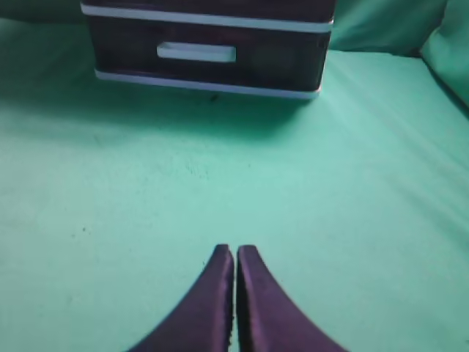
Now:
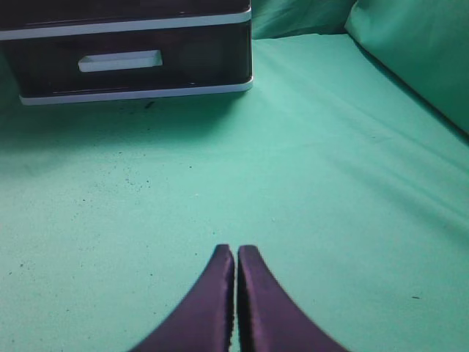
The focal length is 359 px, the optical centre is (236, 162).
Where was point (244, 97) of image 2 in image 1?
[309, 106]
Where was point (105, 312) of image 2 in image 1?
[157, 290]
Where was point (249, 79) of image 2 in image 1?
[316, 89]
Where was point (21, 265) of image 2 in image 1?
[83, 229]
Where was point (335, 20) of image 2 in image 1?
[410, 43]
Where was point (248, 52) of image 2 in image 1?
[321, 63]
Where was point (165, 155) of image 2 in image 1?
[225, 149]
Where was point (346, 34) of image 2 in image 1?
[421, 58]
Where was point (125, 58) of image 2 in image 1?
[202, 50]
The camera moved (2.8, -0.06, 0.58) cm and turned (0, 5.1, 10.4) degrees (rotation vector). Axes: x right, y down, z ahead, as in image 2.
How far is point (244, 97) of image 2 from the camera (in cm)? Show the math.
Same point in image 1: (309, 106)
Lens distortion: small
Without the rotation = (309, 106) rotated by (0, -5.1, -10.4) degrees = (265, 97)
Parallax in x = 265 − 244 = 21 px
Pixels from centre = 265 − 236 = 29 px
Depth = (focal length × move right − pixels from centre × move ahead) ÷ parallax = (359 × 2.8 − 29 × 0.58) ÷ 21 = (1005.2 − 16.82) ÷ 21 = 988.38 ÷ 21 = 47.1 cm
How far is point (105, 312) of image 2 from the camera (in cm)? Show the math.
Same point in image 1: (157, 290)
Lens distortion: small
Without the rotation = (157, 290) rotated by (0, -5.1, -10.4) degrees = (148, 308)
Parallax in x = 148 − 105 = 43 px
Pixels from centre = 148 − 236 = -88 px
Depth = (focal length × move right − pixels from centre × move ahead) ÷ parallax = (359 × 2.8 − (-88) × 0.58) ÷ 43 = (1005.2 − (-51.04)) ÷ 43 = 1056.24 ÷ 43 = 24.6 cm
